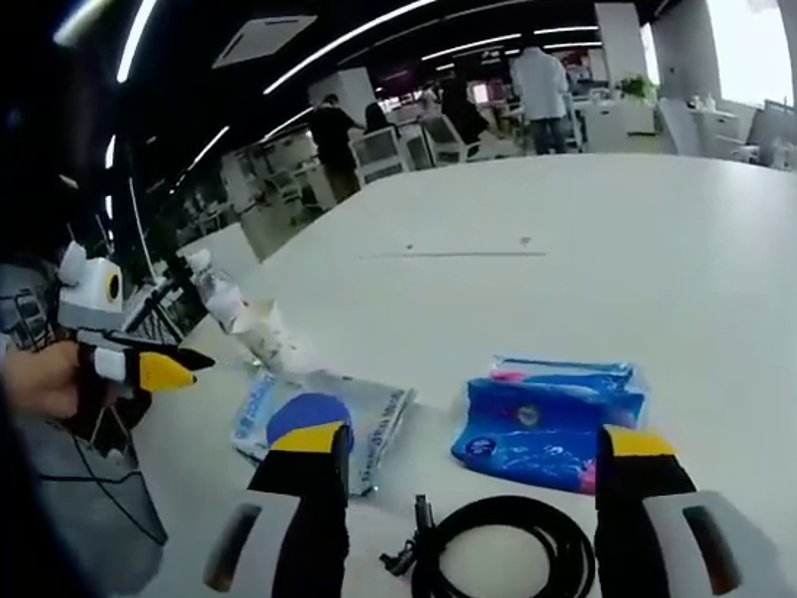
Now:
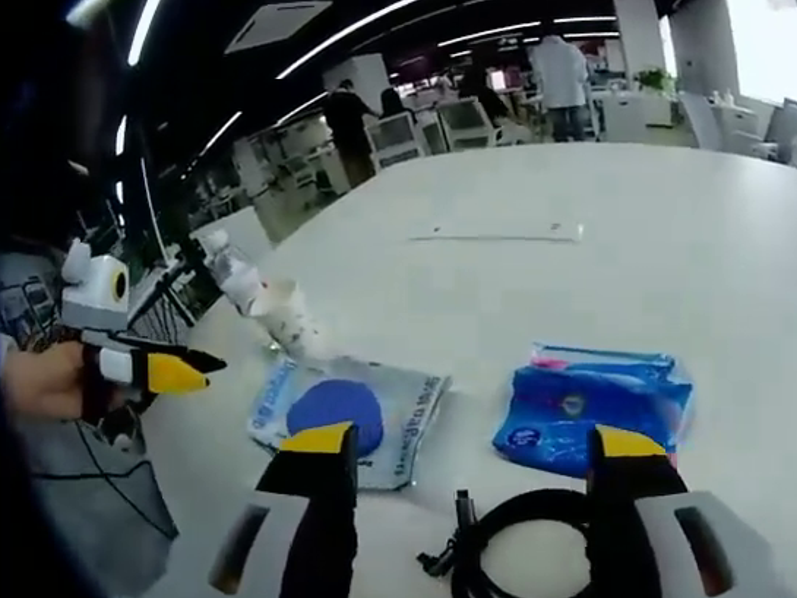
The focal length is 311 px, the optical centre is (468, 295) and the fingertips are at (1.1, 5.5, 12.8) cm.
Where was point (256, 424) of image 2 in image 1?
[239, 435]
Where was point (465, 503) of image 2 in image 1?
[423, 507]
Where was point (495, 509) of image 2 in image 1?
[452, 514]
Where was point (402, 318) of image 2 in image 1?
[374, 334]
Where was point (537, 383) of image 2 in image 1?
[492, 395]
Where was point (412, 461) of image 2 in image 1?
[375, 468]
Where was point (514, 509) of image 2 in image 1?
[471, 514]
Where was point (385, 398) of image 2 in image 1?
[355, 409]
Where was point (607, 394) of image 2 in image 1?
[561, 404]
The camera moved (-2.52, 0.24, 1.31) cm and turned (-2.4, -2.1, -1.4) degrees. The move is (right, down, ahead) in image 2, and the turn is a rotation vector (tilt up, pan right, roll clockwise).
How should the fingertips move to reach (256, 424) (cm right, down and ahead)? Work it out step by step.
Same point in image 1: (239, 435)
Lens distortion: too large to triangulate
Estimated depth ≈ 24.2 cm
Right of the camera ≈ -21.7 cm
Down from the camera ≈ 13.3 cm
Offset = (right, down, depth) - fingertips = (-21.7, 13.3, 24.2) - (1.1, 5.5, 12.8) = (-22.8, 7.8, 11.4) cm
Between the fingers? no
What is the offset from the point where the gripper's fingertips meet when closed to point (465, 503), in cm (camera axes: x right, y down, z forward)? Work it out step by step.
Same point in image 1: (423, 507)
Lens distortion: too large to triangulate
Estimated depth ≈ 16.1 cm
Right of the camera ≈ -0.2 cm
Down from the camera ≈ 12.9 cm
Offset = (right, down, depth) - fingertips = (-0.2, 12.9, 16.1) - (1.1, 5.5, 12.8) = (-1.3, 7.4, 3.3) cm
Between the fingers? no
